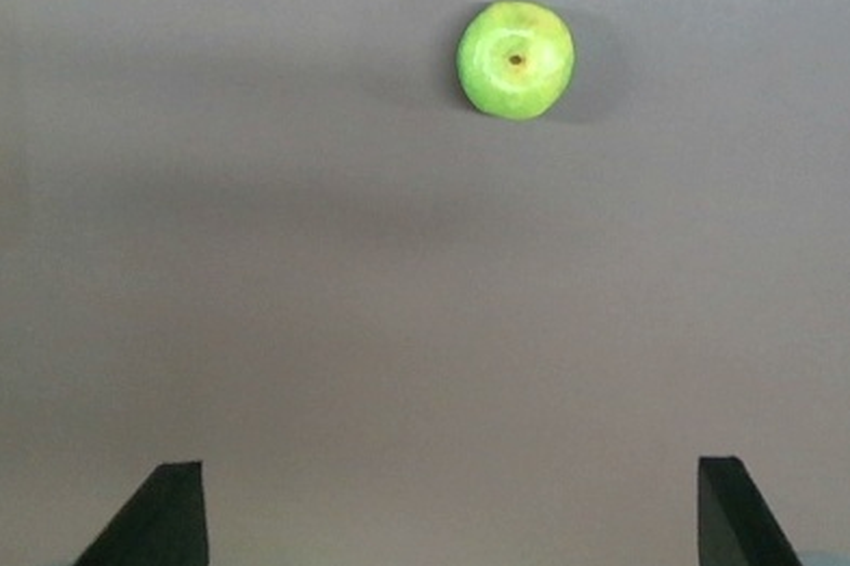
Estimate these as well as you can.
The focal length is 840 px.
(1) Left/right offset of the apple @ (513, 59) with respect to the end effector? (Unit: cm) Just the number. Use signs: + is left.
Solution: -1.8
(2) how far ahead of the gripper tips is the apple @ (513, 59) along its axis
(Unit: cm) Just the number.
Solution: 38.2
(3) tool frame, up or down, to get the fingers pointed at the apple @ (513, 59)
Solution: up
